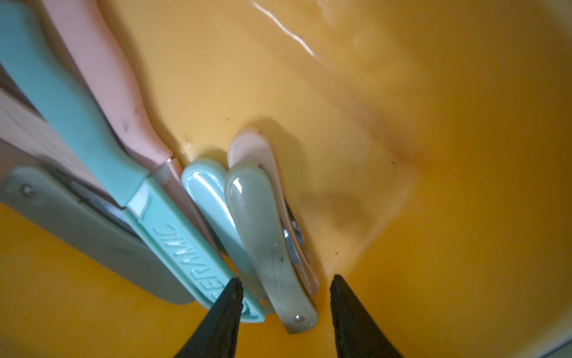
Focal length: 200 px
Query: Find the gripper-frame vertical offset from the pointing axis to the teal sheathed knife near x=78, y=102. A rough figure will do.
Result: 3 in up
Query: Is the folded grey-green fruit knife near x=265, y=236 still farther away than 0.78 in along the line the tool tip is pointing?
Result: no
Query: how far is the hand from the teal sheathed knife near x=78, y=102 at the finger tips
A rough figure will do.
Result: 5 in
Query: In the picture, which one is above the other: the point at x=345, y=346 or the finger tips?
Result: the finger tips
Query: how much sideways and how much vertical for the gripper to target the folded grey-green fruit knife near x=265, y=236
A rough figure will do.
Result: 0 in to the left, 1 in up
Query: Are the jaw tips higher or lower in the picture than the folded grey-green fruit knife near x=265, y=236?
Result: lower
